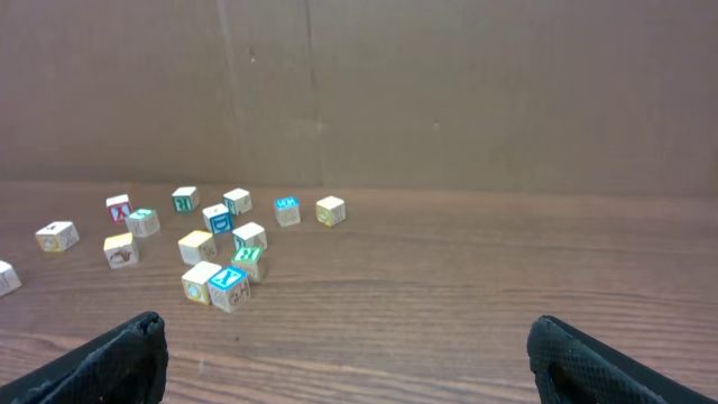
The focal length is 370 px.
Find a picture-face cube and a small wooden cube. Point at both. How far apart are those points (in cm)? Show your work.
Picture-face cube: at (228, 282), depth ≈ 36.8 cm
Small wooden cube: at (56, 236), depth ≈ 48.0 cm
Gap in the image plane ≈ 27.1 cm
Depth gap = 48.0 - 36.8 = 11.2 cm
Total distance = sqrt(gap in the image plane^2 + depth gap^2) = sqrt(27.1^2 + 11.2^2) = 29.3 cm
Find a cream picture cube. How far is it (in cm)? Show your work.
Position in the image: (330, 207)
Edges: (330, 196), (330, 226)
Span in the image = 226 - 196 = 30 px
Actual span ≈ 4.2 cm
Distance = focal length * actual span / span in the image = 370 * 4.2 / 30 = 51.8 cm
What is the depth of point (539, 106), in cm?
54.4
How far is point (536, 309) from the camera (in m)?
0.36
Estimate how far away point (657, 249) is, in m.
0.44
